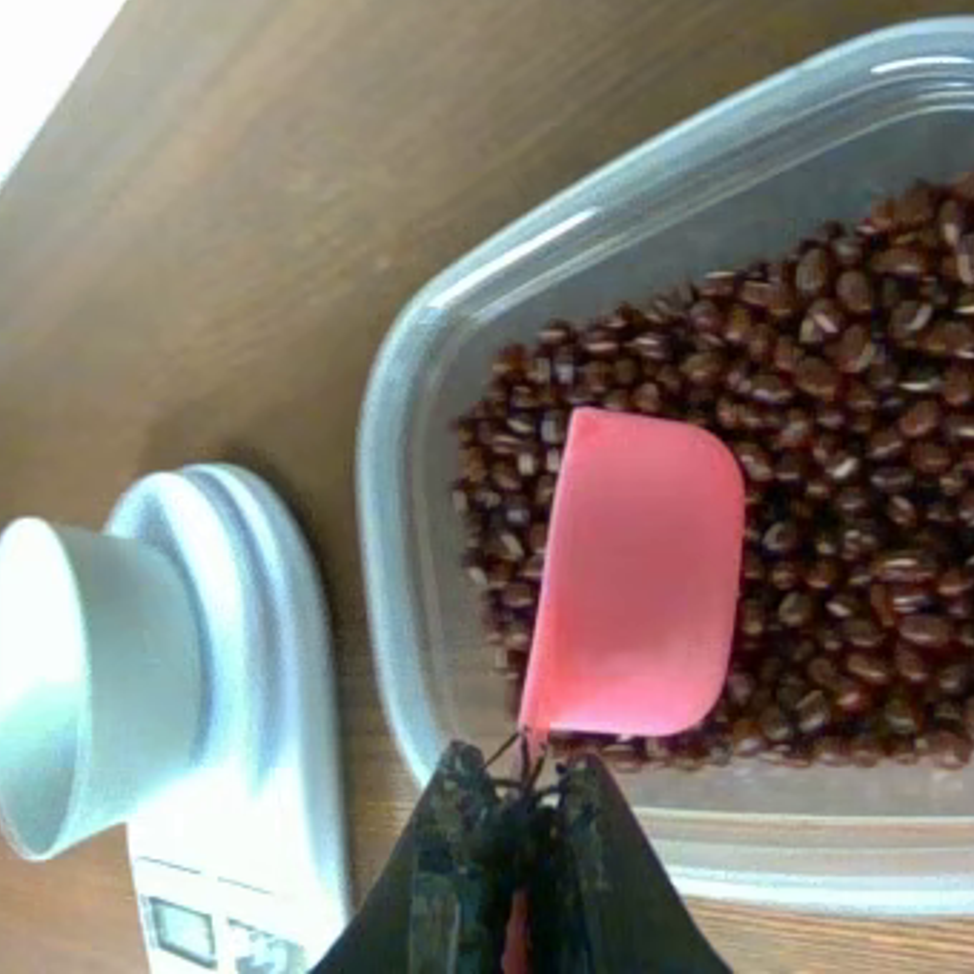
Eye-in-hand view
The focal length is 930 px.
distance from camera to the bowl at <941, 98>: 123 mm
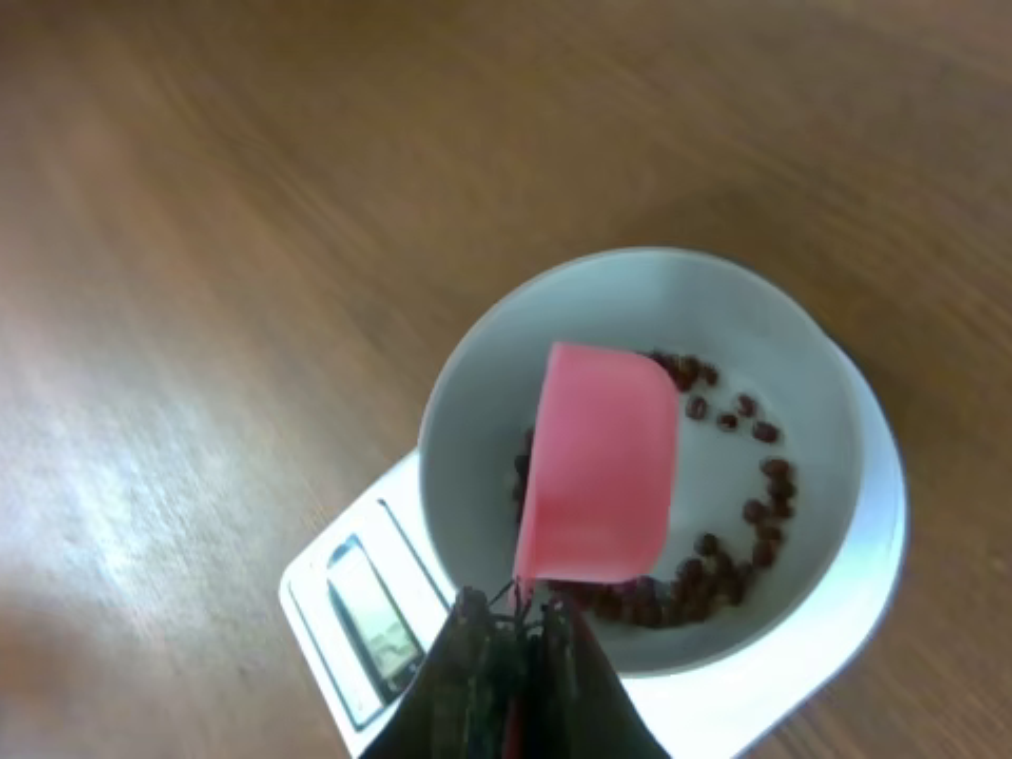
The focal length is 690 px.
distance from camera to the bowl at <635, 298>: 218 mm
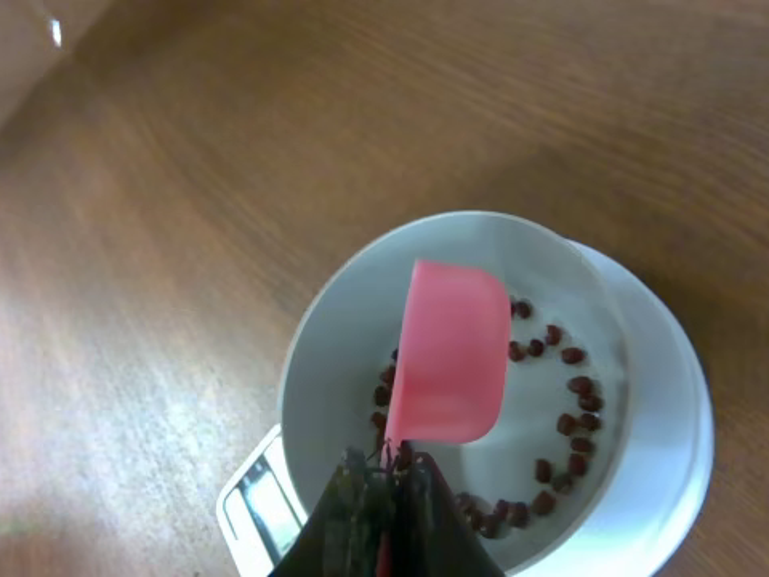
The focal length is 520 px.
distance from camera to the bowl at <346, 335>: 209 mm
